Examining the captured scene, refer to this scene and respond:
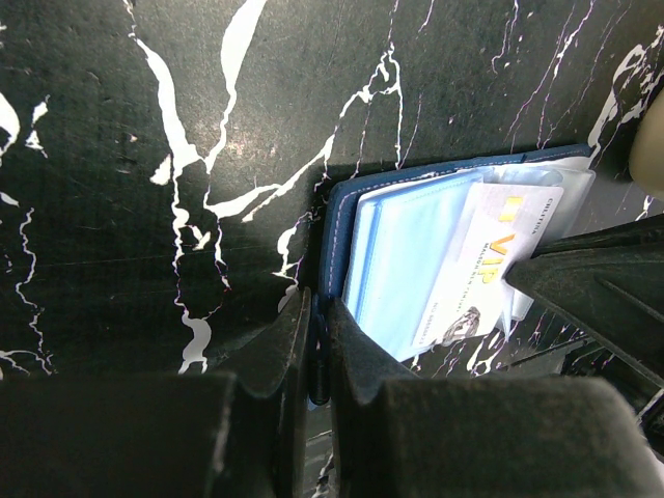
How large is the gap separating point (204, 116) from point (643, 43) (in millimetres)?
209

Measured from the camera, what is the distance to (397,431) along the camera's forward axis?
3.1cm

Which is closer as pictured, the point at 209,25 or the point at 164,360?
the point at 209,25

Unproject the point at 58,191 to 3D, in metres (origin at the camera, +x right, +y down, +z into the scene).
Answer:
(-0.059, -0.013, 0.089)

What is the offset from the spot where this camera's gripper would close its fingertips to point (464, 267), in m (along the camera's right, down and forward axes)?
(0.064, -0.012, 0.031)

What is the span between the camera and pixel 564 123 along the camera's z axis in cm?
18.6

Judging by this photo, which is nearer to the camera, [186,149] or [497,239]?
[186,149]

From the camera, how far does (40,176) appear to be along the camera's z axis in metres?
0.086

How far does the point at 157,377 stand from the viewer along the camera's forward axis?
34 millimetres

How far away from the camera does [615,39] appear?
6.87 inches

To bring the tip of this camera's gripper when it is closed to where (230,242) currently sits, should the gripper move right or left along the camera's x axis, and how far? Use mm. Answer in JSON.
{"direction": "left", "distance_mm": 26}

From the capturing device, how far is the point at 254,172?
113 millimetres

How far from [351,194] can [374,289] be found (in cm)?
4.2

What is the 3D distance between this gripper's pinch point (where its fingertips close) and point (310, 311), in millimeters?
22

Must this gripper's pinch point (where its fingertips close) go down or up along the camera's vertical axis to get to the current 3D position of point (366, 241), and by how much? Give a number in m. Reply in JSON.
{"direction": "up", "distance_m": 0.022}

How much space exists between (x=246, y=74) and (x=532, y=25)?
110mm

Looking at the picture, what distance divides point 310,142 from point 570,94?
5.18 inches

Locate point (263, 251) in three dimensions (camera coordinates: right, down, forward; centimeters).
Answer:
(-1.9, 0.0, 12.9)

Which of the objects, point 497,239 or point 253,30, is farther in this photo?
point 497,239

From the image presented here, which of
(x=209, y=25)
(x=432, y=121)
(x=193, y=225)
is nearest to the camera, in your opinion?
(x=209, y=25)

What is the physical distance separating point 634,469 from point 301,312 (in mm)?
96

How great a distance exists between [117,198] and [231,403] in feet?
0.260

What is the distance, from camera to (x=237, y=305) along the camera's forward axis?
0.134 metres

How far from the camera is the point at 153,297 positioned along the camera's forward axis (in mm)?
116

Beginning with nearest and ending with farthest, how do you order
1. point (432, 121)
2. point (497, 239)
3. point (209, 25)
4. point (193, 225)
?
point (209, 25), point (193, 225), point (432, 121), point (497, 239)

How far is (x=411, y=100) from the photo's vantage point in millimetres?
130

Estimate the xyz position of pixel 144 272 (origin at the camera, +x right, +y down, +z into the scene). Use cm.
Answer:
(-4.9, 0.6, 11.0)
